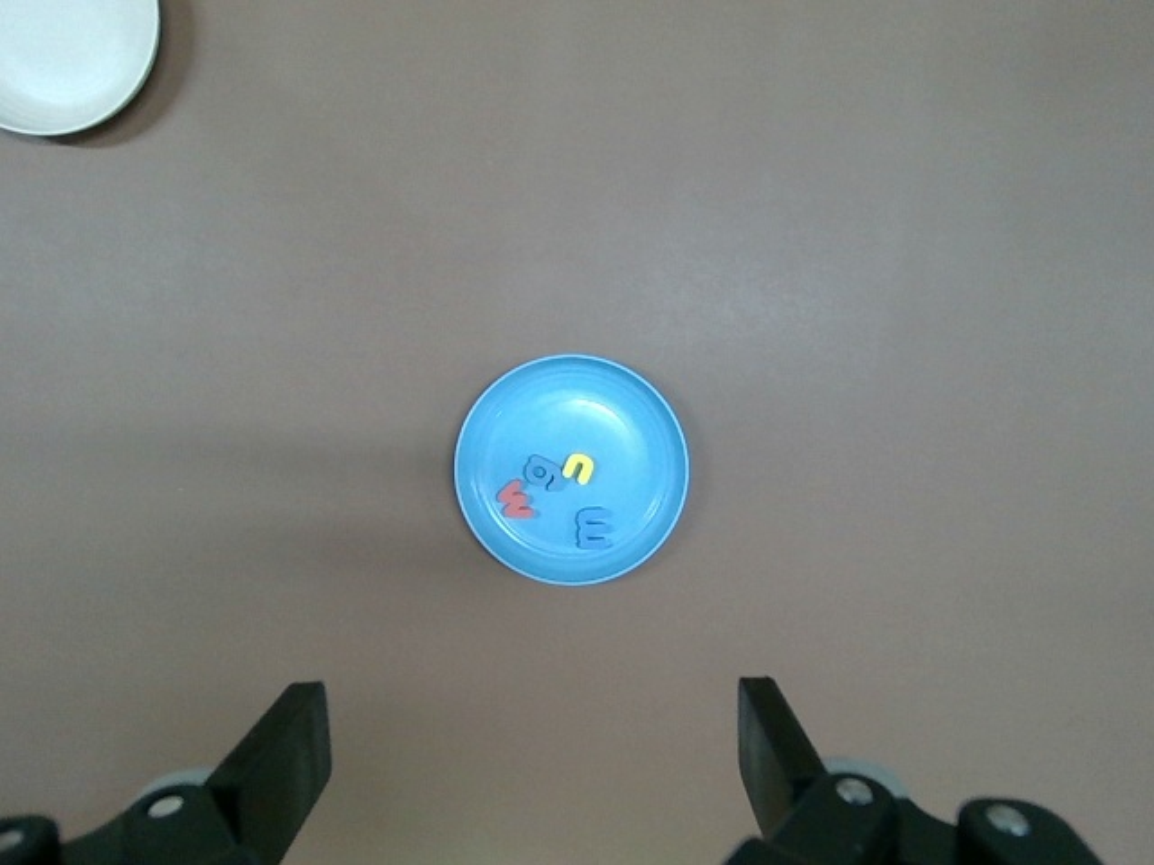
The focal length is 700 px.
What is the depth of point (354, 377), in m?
0.607
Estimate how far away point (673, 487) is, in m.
0.597
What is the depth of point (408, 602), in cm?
62.8
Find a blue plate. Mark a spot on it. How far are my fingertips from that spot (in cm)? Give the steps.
Where the fingertips would meet: at (534, 689), depth ≈ 16.4 cm
Blue plate: at (570, 469), depth ≈ 60.7 cm
Ahead = object depth - fingertip depth = 60.7 - 16.4 = 44.3 cm
Right of the fingertips ≈ 0.2 cm
Down from the fingertips ≈ -3.0 cm
Straight-line distance = √(ahead² + right² + down²) = √(44.3² + 0.2² + (-3.0)²) = 44.4 cm
